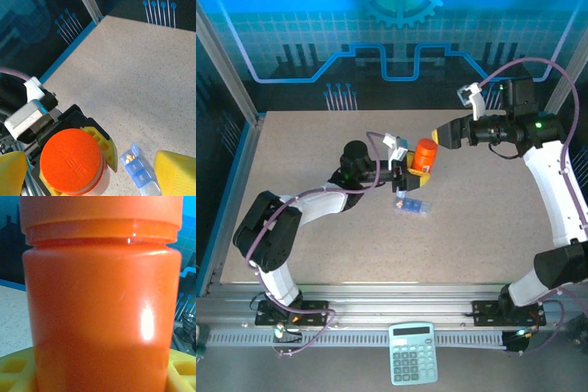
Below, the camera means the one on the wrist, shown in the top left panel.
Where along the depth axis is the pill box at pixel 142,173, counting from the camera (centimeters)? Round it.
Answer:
About 38 centimeters from the camera.
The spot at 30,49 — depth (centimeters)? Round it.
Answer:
Maybe 73 centimeters.
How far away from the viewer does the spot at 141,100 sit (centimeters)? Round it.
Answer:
50 centimeters.
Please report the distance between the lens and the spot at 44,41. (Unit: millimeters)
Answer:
The spot at 44,41 sits about 755 millimeters away.
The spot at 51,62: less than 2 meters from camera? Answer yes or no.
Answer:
Yes.
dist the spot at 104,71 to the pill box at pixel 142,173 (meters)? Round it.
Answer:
Somewhere around 0.38 meters.
